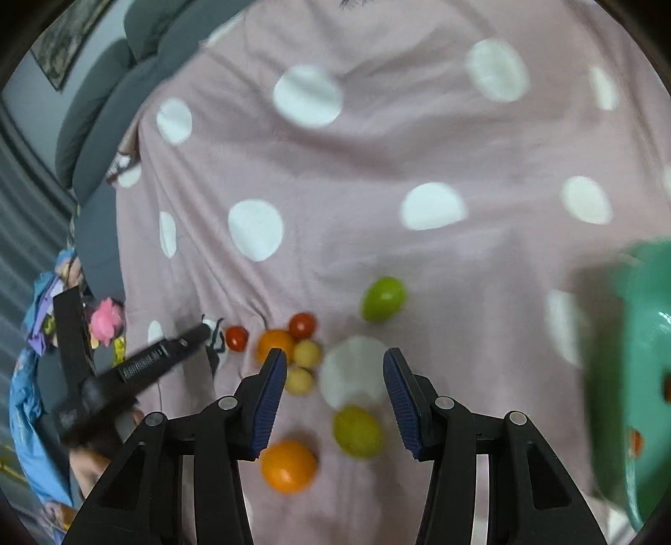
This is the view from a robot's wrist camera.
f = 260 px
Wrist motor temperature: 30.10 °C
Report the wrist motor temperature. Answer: The wrist motor temperature is 30.10 °C.
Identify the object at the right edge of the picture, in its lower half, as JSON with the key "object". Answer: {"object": "green plastic container"}
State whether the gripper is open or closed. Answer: The gripper is open.
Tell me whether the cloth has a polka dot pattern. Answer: Yes, the cloth is covered in white polka dots.
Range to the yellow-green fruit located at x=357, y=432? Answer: about 15.9 cm
